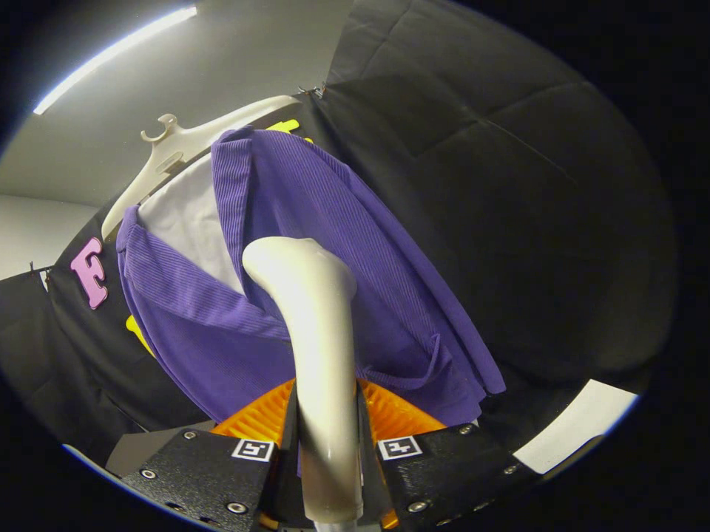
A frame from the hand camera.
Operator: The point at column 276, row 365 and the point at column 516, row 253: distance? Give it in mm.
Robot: 667mm.
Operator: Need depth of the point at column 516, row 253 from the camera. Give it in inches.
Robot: 22.6in.
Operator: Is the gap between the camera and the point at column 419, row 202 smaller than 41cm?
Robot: Nope.
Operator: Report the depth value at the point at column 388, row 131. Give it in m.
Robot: 0.712m.
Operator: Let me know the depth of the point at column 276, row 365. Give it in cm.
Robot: 19.8cm.
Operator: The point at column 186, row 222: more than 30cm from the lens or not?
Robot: Nope.
